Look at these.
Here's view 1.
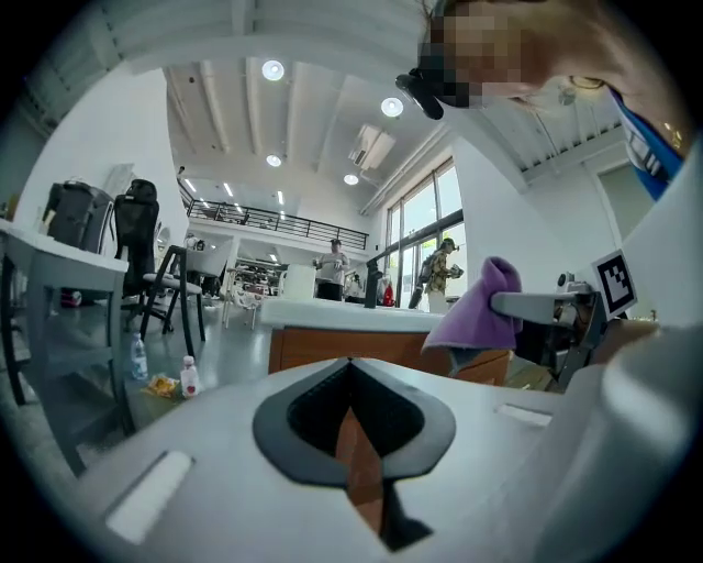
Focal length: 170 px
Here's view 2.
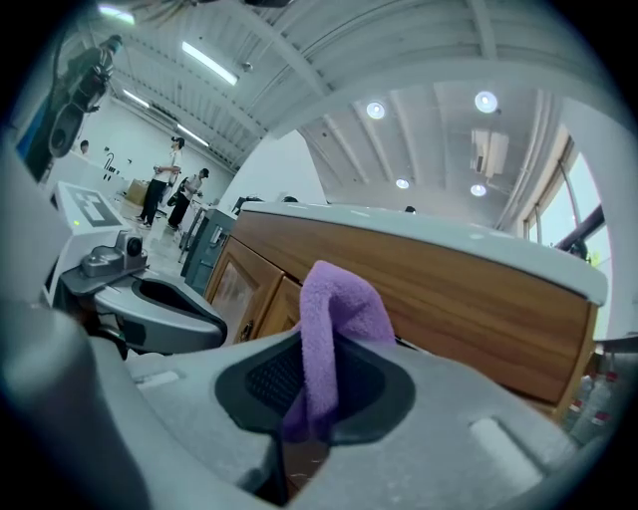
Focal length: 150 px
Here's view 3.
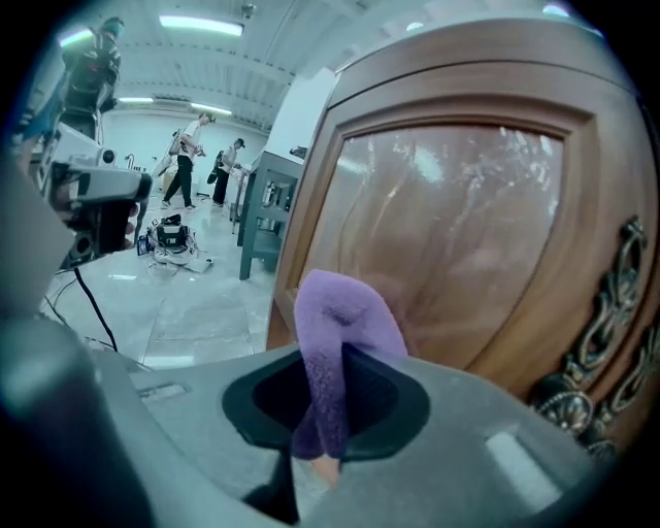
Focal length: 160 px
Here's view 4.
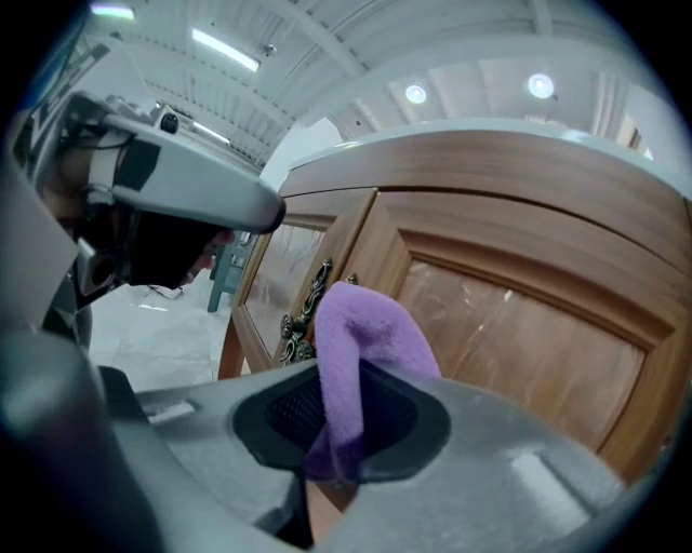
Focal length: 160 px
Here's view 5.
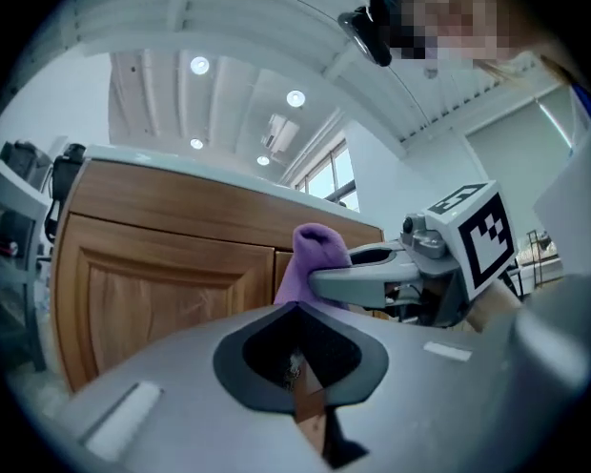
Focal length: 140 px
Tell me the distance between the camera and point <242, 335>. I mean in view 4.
around 0.26 m
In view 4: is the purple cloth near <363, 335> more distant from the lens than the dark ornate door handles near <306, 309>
no
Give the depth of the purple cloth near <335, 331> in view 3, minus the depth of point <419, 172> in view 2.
-4.70 m
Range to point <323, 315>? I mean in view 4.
around 0.09 m
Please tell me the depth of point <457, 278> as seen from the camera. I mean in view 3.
around 0.07 m
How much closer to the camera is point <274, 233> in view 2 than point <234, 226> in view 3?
1.70 m
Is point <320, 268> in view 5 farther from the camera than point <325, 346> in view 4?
yes
